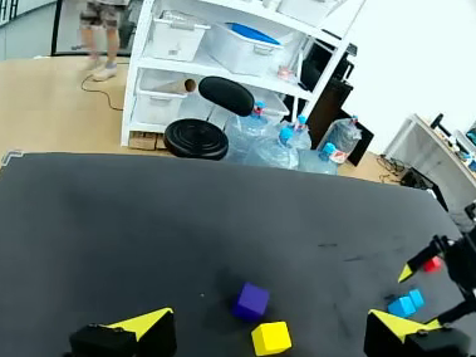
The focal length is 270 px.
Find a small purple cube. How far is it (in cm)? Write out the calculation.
Position in the image: (253, 299)
Endpoints: (238, 297), (266, 310)
Size in pixels = sqrt((266 - 238)^2 + (310 - 297)^2) = 31 px
Real size ≈ 3.2 cm
Depth = focal length * real size / size in pixels = 270 * 3.2 / 31 = 27.9 cm
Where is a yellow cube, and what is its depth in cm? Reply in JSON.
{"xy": [270, 337], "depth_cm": 25.2}
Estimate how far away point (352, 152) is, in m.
2.278
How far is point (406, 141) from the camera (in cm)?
257.2
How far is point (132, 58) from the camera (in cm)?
102.2
